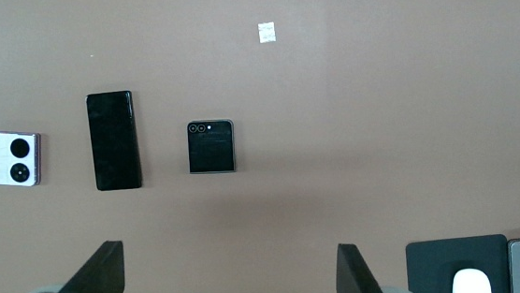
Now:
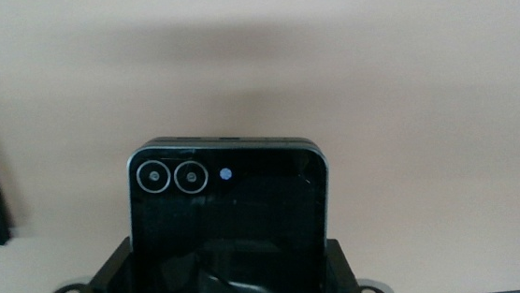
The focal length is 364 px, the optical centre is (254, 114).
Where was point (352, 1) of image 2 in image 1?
[330, 51]
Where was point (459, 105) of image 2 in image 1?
[396, 106]
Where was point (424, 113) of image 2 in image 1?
[376, 111]
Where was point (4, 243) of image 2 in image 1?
[138, 188]
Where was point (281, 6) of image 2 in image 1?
[294, 54]
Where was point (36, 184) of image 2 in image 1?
[160, 152]
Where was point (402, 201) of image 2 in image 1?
[371, 167]
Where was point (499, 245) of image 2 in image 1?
[439, 201]
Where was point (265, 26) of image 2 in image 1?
[286, 65]
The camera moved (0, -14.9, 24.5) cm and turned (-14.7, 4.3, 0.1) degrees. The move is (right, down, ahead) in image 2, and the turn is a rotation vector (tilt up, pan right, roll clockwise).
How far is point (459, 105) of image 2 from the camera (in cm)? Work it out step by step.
In image 1: (396, 106)
Lens distortion: small
With the camera's turn undone = (396, 106) rotated by (14.7, -4.3, -0.1) degrees = (370, 11)
Disparity in y = 11 − 105 = -94 px
Pixels from centre = 11 − 114 = -103 px
Depth = (focal length × move down − pixels from centre × move ahead) ÷ disparity = (364 × (-14.9) − (-103) × 24.5) ÷ (-94) = (-5423.6 − (-2523.5)) ÷ (-94) = -2900.1 ÷ (-94) = 30.9 cm
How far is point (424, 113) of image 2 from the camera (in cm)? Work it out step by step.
In image 1: (376, 111)
Lens distortion: small
With the camera's turn undone = (376, 111) rotated by (14.7, -4.3, -0.1) degrees = (350, 16)
Disparity in y = 16 − 113 = -97 px
Pixels from centre = 16 − 114 = -98 px
Depth = (focal length × move down − pixels from centre × move ahead) ÷ disparity = (364 × (-14.9) − (-98) × 24.5) ÷ (-97) = (-5423.6 − (-2401)) ÷ (-97) = -3022.6 ÷ (-97) = 31.2 cm
